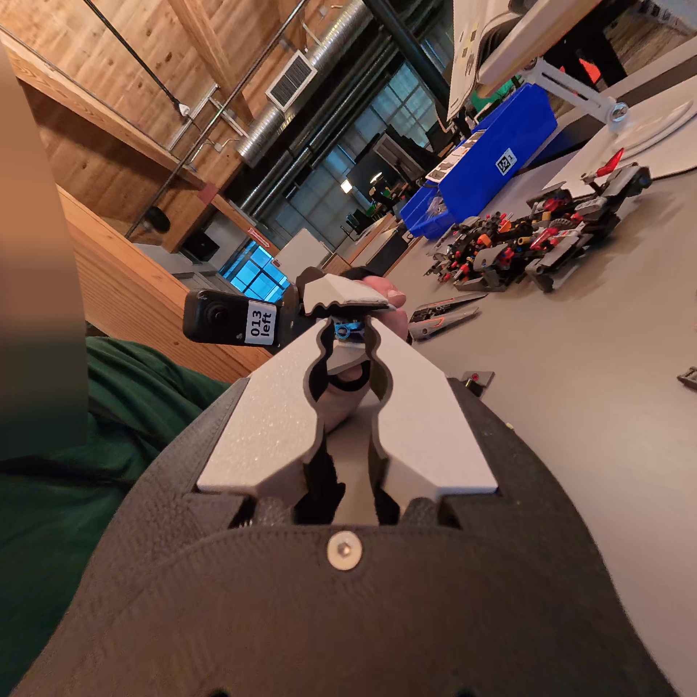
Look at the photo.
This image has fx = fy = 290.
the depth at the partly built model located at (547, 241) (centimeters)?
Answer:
26.8
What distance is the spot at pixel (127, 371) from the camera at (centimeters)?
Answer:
36.0
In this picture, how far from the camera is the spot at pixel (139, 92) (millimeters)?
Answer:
3117
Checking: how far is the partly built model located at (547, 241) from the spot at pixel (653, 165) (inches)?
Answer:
5.1
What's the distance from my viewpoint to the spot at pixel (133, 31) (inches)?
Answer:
104.5
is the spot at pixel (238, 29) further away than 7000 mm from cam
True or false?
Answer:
False
